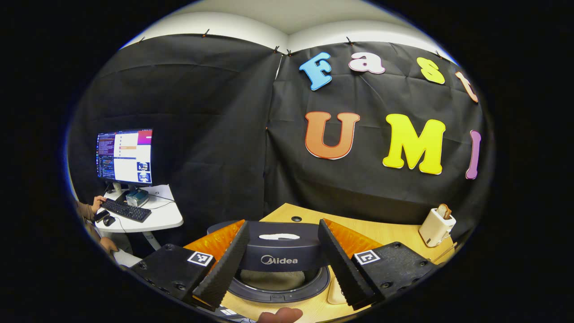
[request] Let me check the distance from the surface at (202, 222) to the surface at (258, 247).
[a] 221.7 centimeters
[b] 100.4 centimeters
[c] 329.5 centimeters
[d] 149.2 centimeters
[reply] [b]
[request] Which is closest to the camera between the surface at (358, 64) and the surface at (202, 222)?
[a] the surface at (358, 64)
[b] the surface at (202, 222)
[reply] [a]
[request] Which is nearer to us in this shot, the surface at (224, 250) or the surface at (258, 247)?
[a] the surface at (224, 250)
[b] the surface at (258, 247)
[reply] [a]
[request] From the camera, how far is the surface at (178, 114)?
[a] 60.6 centimeters
[b] 105.1 centimeters
[reply] [a]
